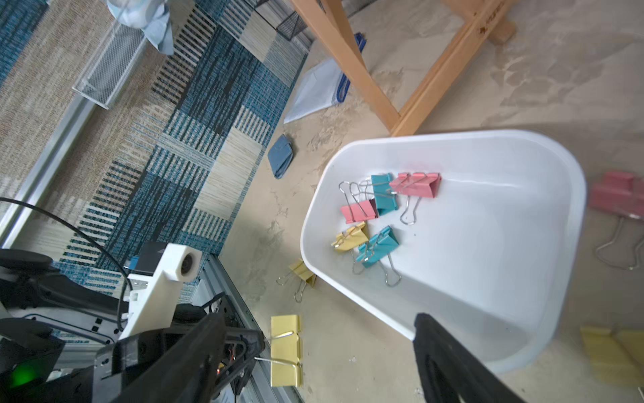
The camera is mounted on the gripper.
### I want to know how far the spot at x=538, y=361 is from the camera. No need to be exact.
16 cm

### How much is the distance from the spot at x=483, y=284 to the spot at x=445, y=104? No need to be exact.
19 cm

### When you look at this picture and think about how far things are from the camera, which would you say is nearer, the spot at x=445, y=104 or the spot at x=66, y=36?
the spot at x=445, y=104

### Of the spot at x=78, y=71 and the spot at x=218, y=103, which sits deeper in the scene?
the spot at x=218, y=103

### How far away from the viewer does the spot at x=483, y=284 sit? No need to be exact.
19 cm

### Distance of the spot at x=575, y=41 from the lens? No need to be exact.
21 cm

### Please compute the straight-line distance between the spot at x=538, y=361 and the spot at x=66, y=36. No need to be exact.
88 cm

